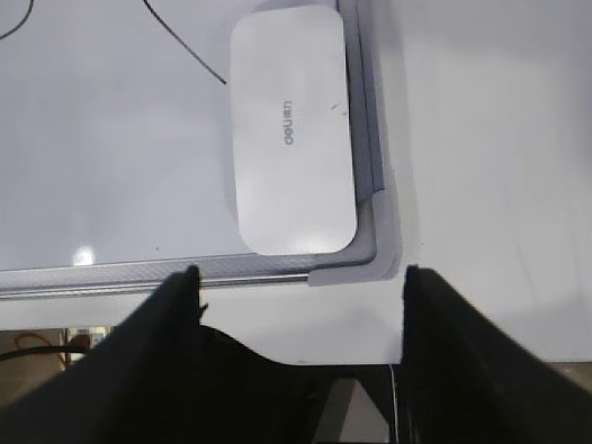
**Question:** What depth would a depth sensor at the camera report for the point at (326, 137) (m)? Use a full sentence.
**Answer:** The camera sees the point at (326, 137) at a depth of 0.272 m.

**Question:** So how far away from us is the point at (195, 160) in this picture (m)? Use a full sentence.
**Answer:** Judging by eye, the point at (195, 160) is 0.321 m from the camera.

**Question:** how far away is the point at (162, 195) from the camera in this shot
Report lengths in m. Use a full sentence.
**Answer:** The point at (162, 195) appears at a camera distance of 0.324 m.

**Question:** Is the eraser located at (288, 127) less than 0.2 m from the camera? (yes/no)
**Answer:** No.

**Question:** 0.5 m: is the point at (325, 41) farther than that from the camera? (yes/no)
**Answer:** No.

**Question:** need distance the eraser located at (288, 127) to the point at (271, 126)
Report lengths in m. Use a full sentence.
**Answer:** The distance of the eraser located at (288, 127) from the point at (271, 126) is about 0.009 m.

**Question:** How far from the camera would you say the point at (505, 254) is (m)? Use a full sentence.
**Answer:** Relative to the camera, the point at (505, 254) sits at a depth of 0.295 m.

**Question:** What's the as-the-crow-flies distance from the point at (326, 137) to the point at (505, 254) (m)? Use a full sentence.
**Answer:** Going straight from the point at (326, 137) to the point at (505, 254) covers 0.115 m.

